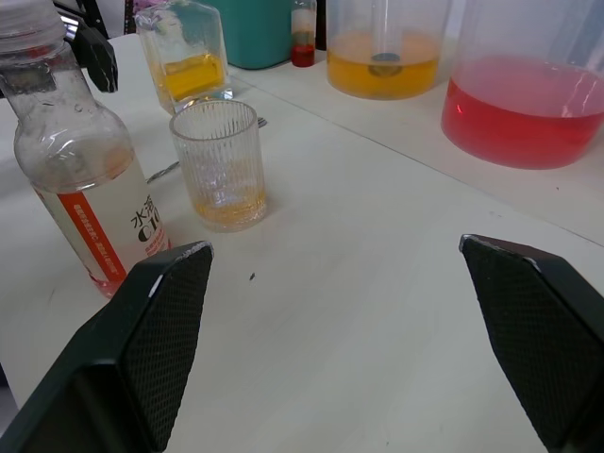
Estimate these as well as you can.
Q1. How far back from the lens is the spot at pixel x=562, y=225? Reply in plain English.
A1. The estimated depth of the spot at pixel x=562, y=225 from the camera is 32.6 cm.

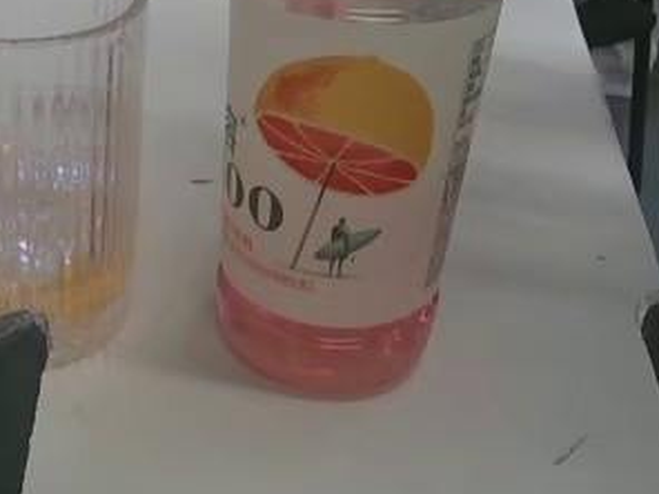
Q2. How far back from the lens is the spot at pixel x=254, y=268? Reply in plain English.
A2. The estimated depth of the spot at pixel x=254, y=268 from the camera is 22.3 cm.

